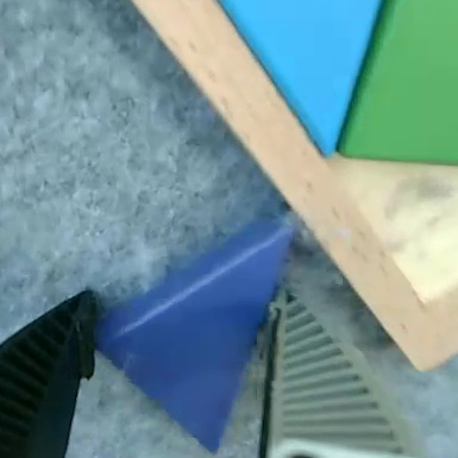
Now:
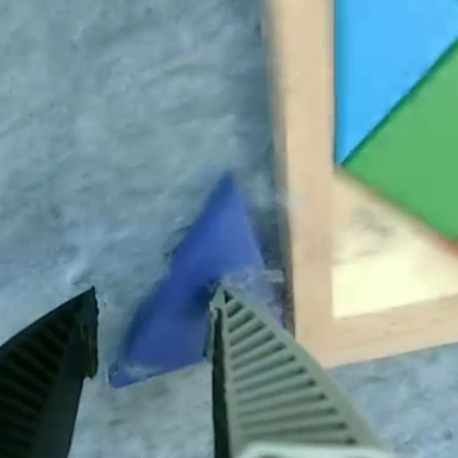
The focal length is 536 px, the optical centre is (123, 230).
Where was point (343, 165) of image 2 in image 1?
moved
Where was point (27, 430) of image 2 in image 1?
on the gripper
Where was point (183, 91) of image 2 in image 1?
[17, 180]
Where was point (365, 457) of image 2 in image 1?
on the gripper
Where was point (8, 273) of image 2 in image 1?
out of view
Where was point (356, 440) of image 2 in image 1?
on the gripper
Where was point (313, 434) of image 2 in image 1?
on the gripper
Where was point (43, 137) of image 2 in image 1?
out of view
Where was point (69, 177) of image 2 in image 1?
out of view
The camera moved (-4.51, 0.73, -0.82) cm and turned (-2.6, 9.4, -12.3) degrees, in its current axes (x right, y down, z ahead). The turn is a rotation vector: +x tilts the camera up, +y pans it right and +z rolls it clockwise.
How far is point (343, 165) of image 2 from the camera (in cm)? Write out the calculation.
Same point in image 1: it moved, so can't triangulate
Depth ≈ 11.4 cm
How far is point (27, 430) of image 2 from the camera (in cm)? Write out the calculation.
Same point in image 1: it moves with the camera, so can't triangulate
Depth ≈ 8.8 cm
